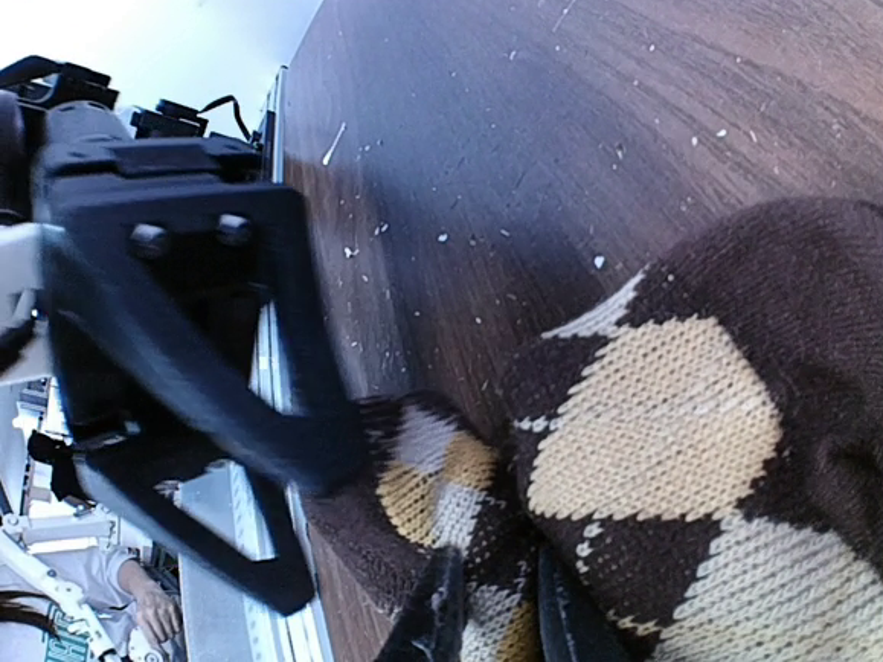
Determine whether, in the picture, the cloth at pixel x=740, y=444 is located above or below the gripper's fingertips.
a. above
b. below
a.
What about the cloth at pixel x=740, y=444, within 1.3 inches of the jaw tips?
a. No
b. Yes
a.
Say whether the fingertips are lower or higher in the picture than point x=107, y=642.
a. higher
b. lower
a.
